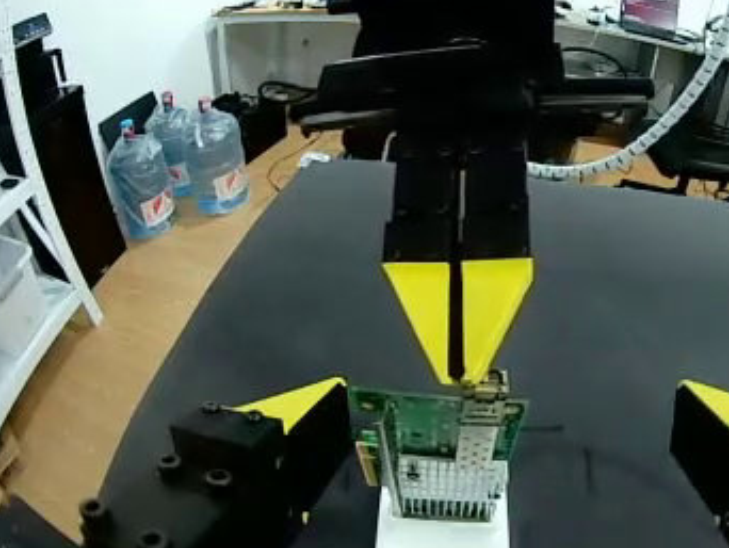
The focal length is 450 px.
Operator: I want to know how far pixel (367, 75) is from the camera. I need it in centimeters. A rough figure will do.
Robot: Approximately 16 cm.
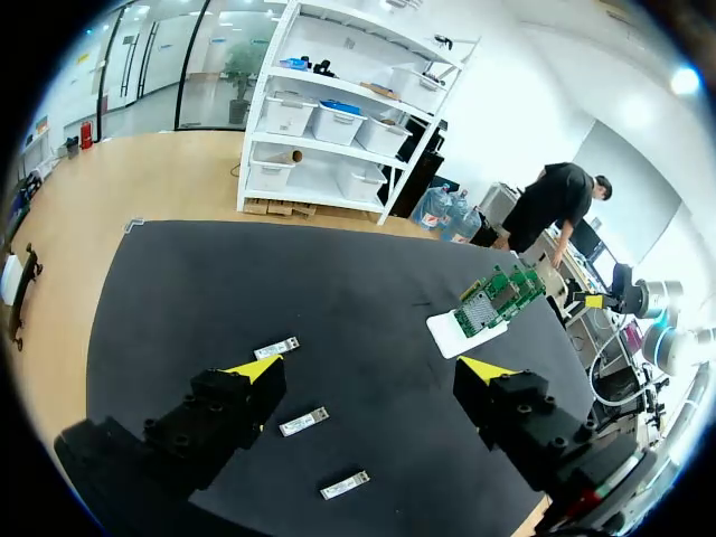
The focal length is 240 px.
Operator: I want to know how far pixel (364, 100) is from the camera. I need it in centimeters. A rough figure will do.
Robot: Approximately 148 cm.
